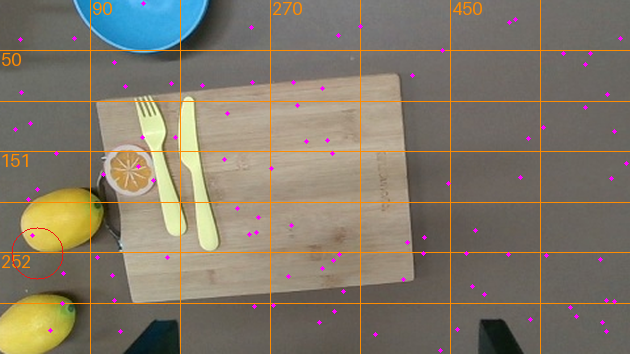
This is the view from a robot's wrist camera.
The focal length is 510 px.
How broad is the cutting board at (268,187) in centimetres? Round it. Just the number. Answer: 24
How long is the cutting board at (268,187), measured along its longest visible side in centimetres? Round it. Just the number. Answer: 34
